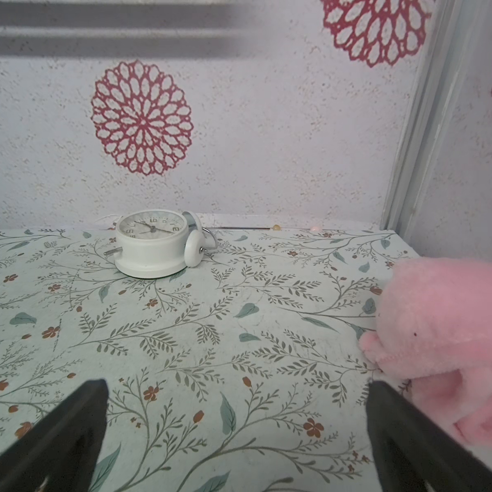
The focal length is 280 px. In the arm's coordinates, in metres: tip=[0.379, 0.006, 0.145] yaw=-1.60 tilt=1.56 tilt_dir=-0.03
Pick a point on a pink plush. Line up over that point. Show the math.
Pink plush: pixel (483, 340)
Going straight down, the gripper lands: below the image
Offset right in the image ≈ 0.151 m
Offset up in the image ≈ 0.063 m
Image right, in the arm's axes = (cos(yaw), sin(yaw)) = (cos(-1.60), sin(-1.60)) = (-0.029, -1.000)
Image up, in the arm's axes = (-sin(yaw), cos(yaw)) = (1.000, -0.029)
Move = offset right × image right + offset up × image up = 0.151 × (-0.029, -1.000) + 0.063 × (1.000, -0.029) = (0.059, -0.153) m
Target = tip + move = (0.379, 0.006) + (0.059, -0.153) = (0.438, -0.147) m
Length of the move = √(0.059² + (-0.153)²) = 0.164 m
Lined up to begin with (within 0.02 m)? 0.164 ≥ 0.02, so no
